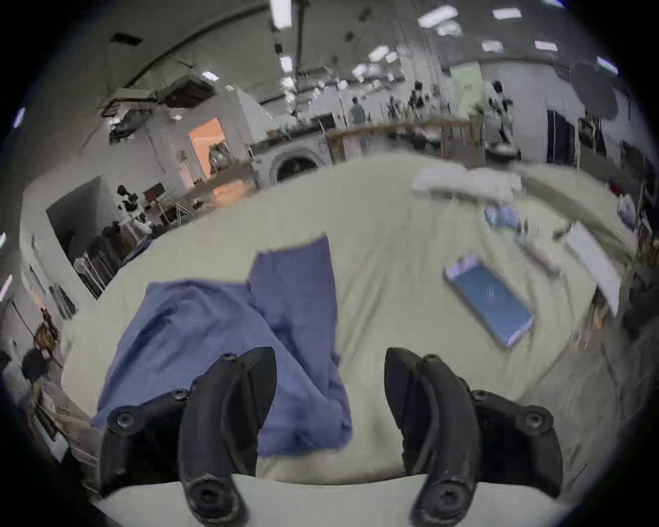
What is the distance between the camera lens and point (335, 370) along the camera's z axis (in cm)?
20.3

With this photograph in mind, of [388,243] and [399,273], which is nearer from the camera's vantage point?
[399,273]

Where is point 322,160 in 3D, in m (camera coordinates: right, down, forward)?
(-0.059, -0.834, 1.430)

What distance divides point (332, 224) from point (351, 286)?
208 mm

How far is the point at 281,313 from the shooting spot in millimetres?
286

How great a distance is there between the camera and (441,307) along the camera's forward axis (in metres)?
0.236

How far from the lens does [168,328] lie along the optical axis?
0.315 m

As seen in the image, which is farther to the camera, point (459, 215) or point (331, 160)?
point (331, 160)

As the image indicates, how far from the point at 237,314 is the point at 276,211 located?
0.433 m

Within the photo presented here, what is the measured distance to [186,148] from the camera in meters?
4.453

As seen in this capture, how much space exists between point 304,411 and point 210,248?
0.581 metres

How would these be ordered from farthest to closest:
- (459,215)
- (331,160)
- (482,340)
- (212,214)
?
(331,160), (212,214), (459,215), (482,340)

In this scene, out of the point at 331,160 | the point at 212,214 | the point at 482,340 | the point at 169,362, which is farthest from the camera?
the point at 331,160

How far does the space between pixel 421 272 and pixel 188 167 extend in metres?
7.208

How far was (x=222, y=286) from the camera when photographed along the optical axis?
35.9 cm

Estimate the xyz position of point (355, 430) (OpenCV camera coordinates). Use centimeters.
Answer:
(2.7, 17.7, 15.6)

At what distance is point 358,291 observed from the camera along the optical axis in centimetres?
29.5

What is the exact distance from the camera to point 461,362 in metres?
0.174

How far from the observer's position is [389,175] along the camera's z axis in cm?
66.3

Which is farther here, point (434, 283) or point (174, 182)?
point (174, 182)

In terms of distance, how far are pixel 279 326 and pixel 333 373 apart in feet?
0.357

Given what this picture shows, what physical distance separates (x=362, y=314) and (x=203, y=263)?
0.485 metres

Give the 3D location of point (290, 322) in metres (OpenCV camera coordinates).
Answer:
(-0.055, 0.084, 0.268)
